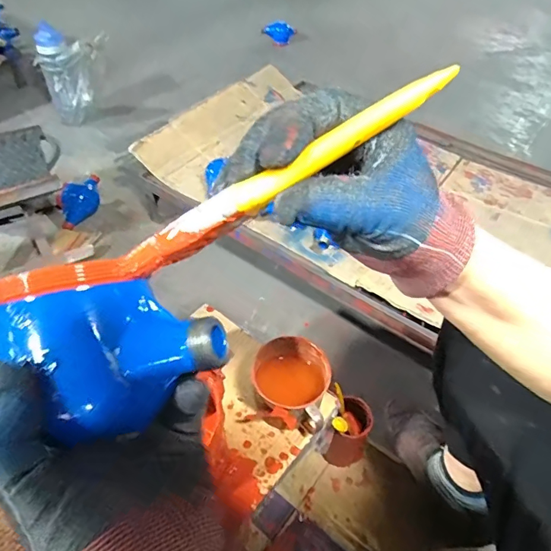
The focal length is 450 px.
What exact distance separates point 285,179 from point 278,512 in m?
0.658

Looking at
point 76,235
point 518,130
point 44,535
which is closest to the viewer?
point 44,535

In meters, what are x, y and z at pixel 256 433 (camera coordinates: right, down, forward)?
(-0.024, 0.200, 0.575)

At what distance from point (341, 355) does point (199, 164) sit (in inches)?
25.10

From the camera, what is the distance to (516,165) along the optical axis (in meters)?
1.241

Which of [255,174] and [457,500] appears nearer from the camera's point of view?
[255,174]

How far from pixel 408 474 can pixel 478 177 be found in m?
0.827

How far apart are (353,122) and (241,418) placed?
463mm

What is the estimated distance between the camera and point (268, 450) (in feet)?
1.839

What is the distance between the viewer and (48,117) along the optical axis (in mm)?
1544

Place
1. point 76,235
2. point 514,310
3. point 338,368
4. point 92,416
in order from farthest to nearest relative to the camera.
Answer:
point 76,235 > point 338,368 > point 514,310 > point 92,416

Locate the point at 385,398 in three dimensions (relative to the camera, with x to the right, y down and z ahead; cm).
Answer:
(20.4, 22.8, 84.1)

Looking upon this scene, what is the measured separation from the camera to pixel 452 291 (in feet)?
0.974

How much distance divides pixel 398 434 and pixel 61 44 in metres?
1.447

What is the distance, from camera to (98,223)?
3.951 feet

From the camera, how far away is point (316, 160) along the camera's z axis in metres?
0.214

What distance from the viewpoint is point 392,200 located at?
8.79 inches

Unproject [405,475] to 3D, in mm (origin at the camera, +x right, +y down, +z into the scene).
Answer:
(219, 338, 765)

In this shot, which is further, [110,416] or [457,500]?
[457,500]

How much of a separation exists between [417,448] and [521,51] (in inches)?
88.75

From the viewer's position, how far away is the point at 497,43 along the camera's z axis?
7.415 ft

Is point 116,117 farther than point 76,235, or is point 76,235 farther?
point 116,117

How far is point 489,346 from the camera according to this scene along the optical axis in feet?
1.071
